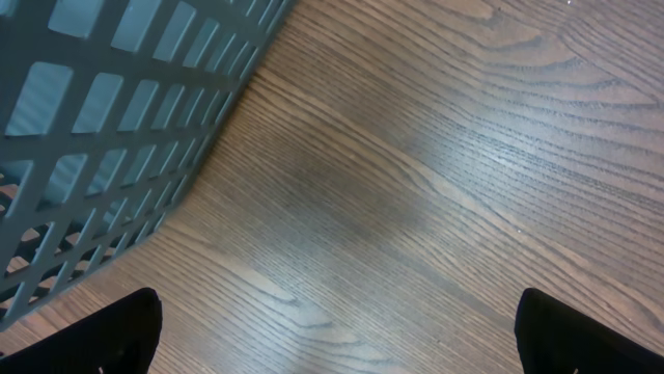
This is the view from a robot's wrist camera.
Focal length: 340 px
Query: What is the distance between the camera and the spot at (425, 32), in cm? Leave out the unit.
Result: 25.5
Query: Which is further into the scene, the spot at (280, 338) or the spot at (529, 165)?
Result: spot at (280, 338)
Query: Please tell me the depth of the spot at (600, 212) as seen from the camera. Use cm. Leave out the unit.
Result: 25.5
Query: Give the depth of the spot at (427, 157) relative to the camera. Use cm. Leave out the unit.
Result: 26.9
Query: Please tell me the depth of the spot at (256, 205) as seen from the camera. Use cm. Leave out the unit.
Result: 29.9
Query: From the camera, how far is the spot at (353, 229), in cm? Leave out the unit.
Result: 28.8
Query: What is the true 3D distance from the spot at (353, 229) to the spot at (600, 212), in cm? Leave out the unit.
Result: 19.1
